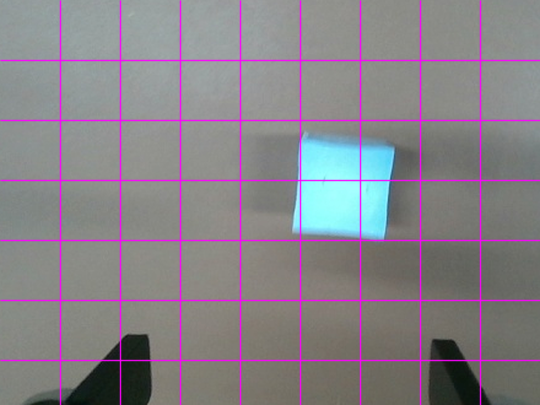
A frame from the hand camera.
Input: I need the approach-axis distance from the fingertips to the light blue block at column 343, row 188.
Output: 148 millimetres
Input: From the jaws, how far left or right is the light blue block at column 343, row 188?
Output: Right by 25 millimetres
